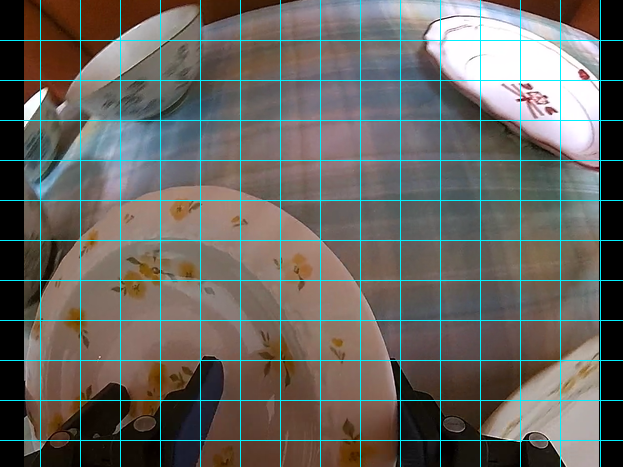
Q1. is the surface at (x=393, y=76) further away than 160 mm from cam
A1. yep

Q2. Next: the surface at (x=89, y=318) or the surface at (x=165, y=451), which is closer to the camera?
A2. the surface at (x=165, y=451)

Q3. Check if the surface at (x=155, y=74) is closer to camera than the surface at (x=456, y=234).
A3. nope

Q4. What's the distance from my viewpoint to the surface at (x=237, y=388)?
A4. 109 mm

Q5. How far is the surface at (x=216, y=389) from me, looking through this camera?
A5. 96 mm

